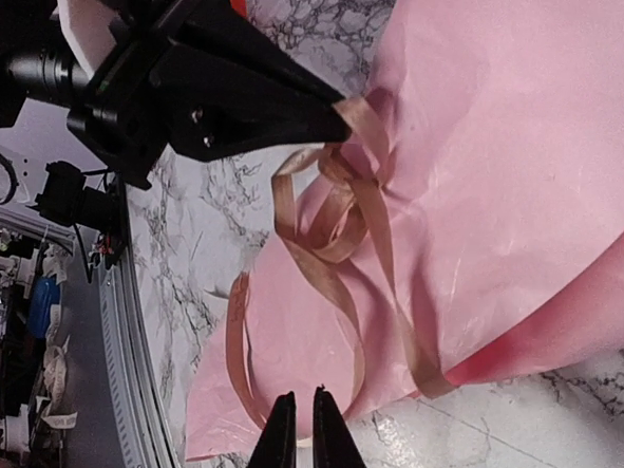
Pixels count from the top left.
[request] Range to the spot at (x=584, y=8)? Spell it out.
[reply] Three inches.
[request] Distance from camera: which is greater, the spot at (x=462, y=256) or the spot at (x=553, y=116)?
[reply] The spot at (x=462, y=256).
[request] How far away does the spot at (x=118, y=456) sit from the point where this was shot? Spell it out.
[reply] Thirteen inches.
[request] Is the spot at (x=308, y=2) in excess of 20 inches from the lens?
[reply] No.
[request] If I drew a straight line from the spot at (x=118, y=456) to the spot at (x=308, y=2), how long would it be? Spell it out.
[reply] Twenty-two inches.
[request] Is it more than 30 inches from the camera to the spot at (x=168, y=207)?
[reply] No.
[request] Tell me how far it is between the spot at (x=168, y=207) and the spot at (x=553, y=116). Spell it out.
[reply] Sixteen inches.
